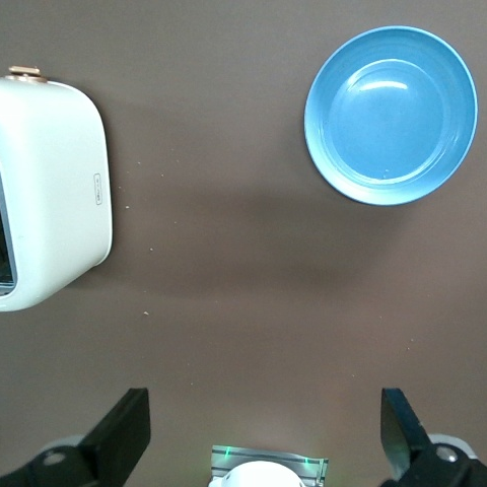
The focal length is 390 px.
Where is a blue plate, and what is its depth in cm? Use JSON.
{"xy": [391, 117], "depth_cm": 47.1}
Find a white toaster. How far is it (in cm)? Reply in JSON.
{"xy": [37, 188], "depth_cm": 36.5}
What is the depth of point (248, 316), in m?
0.571
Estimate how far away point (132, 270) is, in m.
0.552
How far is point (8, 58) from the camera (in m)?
0.465
